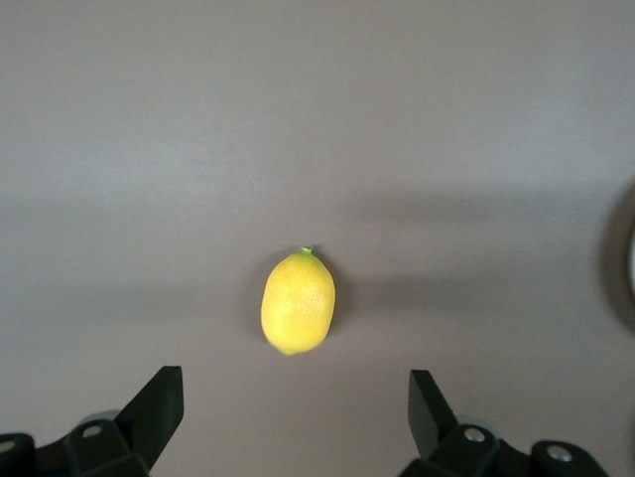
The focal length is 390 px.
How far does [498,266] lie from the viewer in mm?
369

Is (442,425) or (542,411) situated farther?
(542,411)

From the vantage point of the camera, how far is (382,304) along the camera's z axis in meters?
0.374

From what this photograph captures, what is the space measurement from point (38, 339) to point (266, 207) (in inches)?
10.33

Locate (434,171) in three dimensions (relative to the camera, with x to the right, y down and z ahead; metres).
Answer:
(0.105, -0.066, 0.356)

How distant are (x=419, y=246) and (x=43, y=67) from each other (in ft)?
1.244

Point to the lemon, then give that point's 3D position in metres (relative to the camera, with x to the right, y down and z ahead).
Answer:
[298, 302], at (-0.018, 0.049, 0.315)

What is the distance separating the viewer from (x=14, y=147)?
1.152 ft

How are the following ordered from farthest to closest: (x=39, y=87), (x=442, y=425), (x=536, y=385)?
(x=536, y=385)
(x=39, y=87)
(x=442, y=425)

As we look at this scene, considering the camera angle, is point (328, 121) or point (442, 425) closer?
point (442, 425)

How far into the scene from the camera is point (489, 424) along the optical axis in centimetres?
39.1

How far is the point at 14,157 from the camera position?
352 millimetres

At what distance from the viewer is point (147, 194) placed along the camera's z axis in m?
0.358

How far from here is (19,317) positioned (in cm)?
37.3

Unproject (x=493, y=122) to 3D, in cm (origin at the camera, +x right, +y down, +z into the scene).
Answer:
(15.9, -11.0, 35.0)

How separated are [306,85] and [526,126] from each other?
8.08 inches

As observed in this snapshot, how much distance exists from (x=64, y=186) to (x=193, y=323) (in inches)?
6.92

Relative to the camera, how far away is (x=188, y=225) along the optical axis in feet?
1.188
